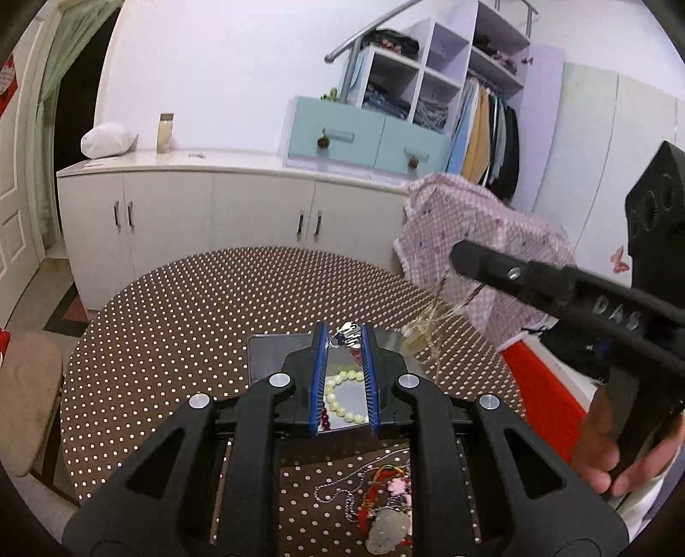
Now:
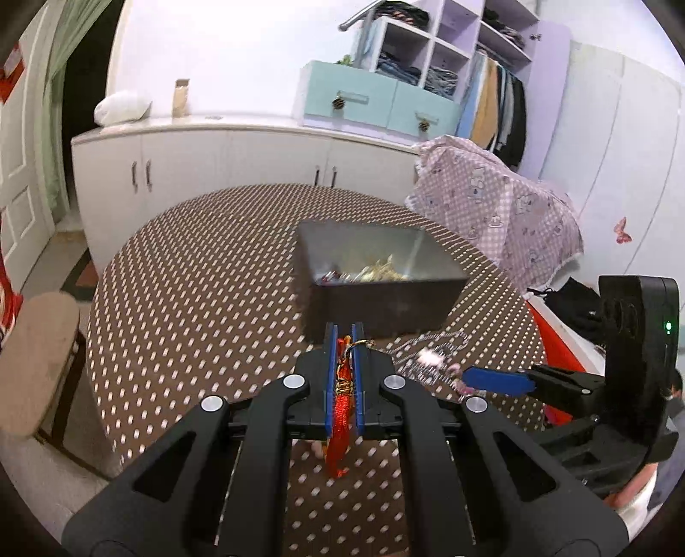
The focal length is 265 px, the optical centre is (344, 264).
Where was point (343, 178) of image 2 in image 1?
[328, 223]
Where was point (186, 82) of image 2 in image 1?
[171, 116]
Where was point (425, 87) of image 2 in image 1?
[414, 121]
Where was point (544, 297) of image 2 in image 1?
[539, 335]
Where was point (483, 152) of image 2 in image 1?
[475, 188]
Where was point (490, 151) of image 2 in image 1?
[482, 186]
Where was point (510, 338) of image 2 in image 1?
hidden
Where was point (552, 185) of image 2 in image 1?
[546, 218]
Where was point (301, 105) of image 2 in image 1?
[285, 144]
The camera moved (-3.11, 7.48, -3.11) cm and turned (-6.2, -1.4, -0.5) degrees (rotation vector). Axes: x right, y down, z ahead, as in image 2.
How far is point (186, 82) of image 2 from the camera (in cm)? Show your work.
In image 1: (171, 116)
Lens distortion: too large to triangulate
Depth ≈ 84.9 cm
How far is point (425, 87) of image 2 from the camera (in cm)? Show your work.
In image 1: (414, 121)
Lens distortion: too large to triangulate
Depth ≈ 100.1 cm
